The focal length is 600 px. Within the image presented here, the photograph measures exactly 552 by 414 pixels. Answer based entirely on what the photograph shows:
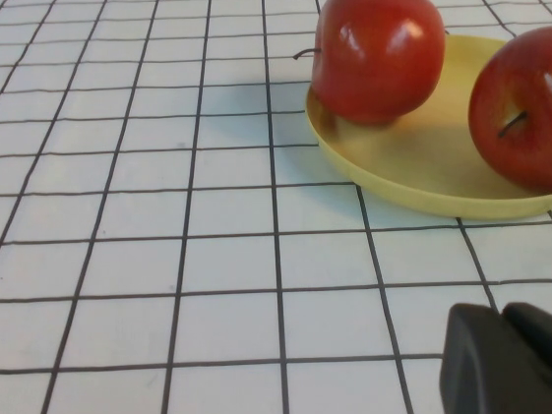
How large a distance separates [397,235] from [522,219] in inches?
2.67

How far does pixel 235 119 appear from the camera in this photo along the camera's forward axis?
0.397 meters

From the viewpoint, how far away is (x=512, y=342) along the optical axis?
94 mm

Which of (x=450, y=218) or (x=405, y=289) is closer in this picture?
(x=405, y=289)

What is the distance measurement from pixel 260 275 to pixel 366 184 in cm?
8.1

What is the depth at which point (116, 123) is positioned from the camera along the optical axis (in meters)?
0.396

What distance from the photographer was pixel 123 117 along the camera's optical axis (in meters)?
0.401

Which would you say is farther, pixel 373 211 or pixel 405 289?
pixel 373 211

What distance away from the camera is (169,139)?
14.99 inches

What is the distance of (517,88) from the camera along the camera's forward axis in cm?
29.5

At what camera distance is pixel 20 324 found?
0.269 m

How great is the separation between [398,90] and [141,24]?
267mm

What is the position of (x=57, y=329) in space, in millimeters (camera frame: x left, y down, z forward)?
(98, 55, 266)

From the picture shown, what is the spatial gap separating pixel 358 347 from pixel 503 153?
0.131m

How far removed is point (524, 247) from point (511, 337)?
224mm

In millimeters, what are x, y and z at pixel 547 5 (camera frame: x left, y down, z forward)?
(-231, -172, 524)

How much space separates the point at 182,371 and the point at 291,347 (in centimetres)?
4.8

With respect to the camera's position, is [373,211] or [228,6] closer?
[373,211]

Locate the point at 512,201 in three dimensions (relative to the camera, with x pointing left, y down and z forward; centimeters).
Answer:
(-11.6, -0.3, 29.9)

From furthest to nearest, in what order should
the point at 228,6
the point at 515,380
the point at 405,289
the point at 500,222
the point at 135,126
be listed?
the point at 228,6 > the point at 135,126 > the point at 500,222 > the point at 405,289 > the point at 515,380

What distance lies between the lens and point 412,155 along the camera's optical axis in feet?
1.176

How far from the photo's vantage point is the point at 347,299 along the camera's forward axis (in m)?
0.278

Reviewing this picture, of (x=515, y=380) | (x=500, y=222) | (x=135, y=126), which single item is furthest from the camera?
(x=135, y=126)
